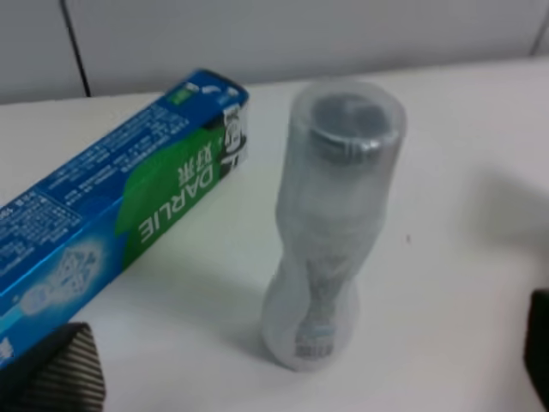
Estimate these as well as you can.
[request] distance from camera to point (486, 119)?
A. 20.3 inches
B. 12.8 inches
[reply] A. 20.3 inches
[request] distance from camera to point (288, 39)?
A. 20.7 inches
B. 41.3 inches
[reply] A. 20.7 inches
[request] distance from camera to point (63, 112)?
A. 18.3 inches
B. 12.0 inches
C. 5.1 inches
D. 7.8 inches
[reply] A. 18.3 inches
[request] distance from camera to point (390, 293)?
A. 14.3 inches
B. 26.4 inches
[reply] A. 14.3 inches
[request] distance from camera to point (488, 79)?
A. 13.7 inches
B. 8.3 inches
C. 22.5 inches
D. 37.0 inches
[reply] C. 22.5 inches
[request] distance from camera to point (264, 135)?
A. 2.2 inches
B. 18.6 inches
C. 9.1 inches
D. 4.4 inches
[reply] B. 18.6 inches
